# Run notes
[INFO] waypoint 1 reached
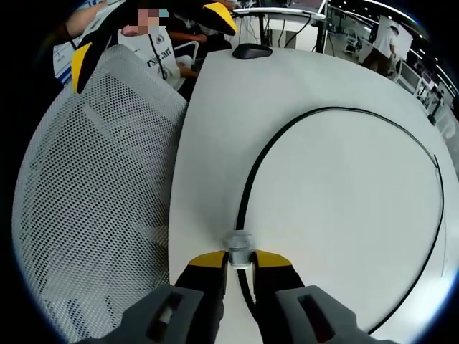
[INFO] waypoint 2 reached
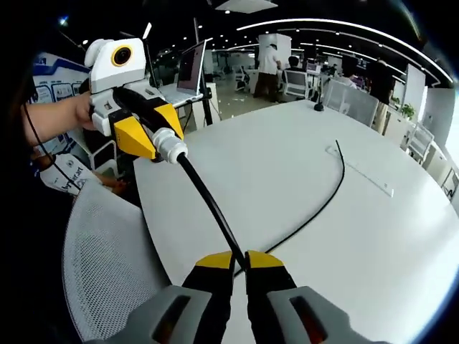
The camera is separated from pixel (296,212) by 12.0 inches.
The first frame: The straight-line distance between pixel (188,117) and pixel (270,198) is 6.3 inches.
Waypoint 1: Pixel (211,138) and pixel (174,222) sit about 4.2 inches from each other.
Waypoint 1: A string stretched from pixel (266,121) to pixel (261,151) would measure 2.1 inches.
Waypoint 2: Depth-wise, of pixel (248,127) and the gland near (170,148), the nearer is the gland near (170,148).
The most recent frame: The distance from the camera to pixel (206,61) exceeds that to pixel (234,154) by 145.6 inches.
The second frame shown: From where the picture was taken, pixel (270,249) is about 9.8 inches away.
